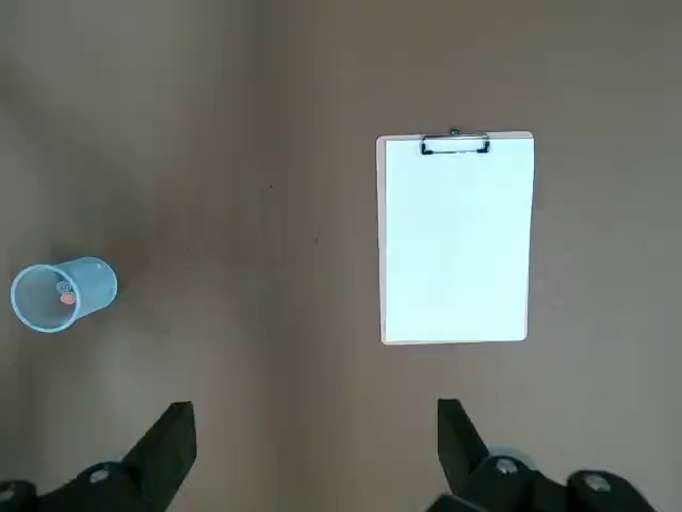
[request] Out of the clipboard near (453, 189) and the blue cup, which is bigger in real life?
[reply] the clipboard
[request] Seen from the wrist camera, is moving the clipboard near (453, 189) toward the blue cup a move to the right or to the left?
[reply] left
[request] As the frame is displayed, does the blue cup sit down or up from the clipboard near (453, 189)?
[reply] down
